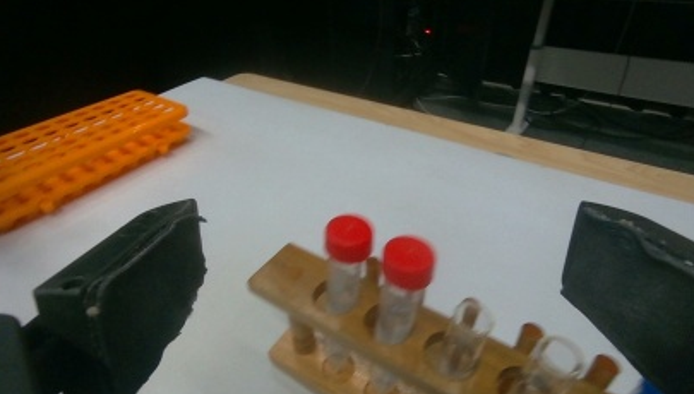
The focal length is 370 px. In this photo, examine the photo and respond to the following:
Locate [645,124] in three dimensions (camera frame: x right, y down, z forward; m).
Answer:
(1.404, -0.344, 1.748)

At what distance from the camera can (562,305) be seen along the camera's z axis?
274 millimetres

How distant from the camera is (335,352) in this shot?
0.21m

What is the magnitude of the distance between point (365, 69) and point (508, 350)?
1594 mm

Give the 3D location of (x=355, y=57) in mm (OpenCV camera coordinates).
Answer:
(37, -605, 1603)

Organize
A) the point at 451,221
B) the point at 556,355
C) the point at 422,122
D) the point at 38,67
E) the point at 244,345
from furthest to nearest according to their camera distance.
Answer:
the point at 38,67 > the point at 422,122 > the point at 451,221 > the point at 244,345 > the point at 556,355

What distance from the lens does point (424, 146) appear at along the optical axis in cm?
46.3

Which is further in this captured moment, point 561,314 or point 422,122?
point 422,122

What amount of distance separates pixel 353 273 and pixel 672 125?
2.20 meters

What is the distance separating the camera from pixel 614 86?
146.6cm

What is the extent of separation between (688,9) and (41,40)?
7.025 feet

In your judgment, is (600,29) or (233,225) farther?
(600,29)

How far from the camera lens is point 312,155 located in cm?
45.9

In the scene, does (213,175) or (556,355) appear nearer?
(556,355)

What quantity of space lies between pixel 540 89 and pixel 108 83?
6.636 ft

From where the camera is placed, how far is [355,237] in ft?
0.50

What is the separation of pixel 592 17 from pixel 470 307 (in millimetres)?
1903

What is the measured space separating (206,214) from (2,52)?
0.92 m

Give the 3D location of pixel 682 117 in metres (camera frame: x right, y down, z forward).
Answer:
(1.558, -0.370, 1.726)

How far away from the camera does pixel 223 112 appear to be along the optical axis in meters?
0.57

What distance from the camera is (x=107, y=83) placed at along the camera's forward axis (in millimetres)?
1113

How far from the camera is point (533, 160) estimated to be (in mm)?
464

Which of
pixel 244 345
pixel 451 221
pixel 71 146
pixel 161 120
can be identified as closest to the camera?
pixel 244 345
